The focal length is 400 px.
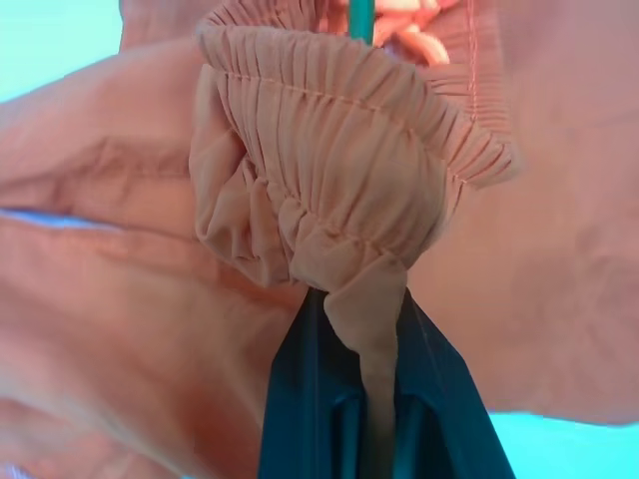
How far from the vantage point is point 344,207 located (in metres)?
0.063

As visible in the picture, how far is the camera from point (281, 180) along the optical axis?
72mm

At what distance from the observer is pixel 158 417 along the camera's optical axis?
3.43 inches

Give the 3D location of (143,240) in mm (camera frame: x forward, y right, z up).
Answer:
(105, -48, 0)

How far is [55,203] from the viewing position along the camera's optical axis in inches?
4.36

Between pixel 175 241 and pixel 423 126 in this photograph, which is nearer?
pixel 423 126

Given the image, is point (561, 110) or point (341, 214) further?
point (561, 110)

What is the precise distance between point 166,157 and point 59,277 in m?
0.044

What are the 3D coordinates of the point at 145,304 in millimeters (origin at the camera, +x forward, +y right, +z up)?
(99, -44, -16)

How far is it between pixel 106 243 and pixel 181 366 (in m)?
0.041

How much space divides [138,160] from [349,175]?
0.072 m

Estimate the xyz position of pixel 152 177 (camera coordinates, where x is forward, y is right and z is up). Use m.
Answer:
(0.108, -0.046, 0.018)

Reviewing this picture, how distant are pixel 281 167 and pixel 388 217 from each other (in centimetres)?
2.2

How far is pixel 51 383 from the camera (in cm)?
9.3

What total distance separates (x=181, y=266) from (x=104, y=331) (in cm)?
2.5

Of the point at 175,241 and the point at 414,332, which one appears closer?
the point at 414,332

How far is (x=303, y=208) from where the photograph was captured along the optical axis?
6.8 cm

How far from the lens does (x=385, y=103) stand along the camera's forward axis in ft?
0.210

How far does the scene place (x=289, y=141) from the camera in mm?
69

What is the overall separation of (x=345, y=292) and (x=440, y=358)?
0.019 m

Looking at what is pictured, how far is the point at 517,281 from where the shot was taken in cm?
12.0
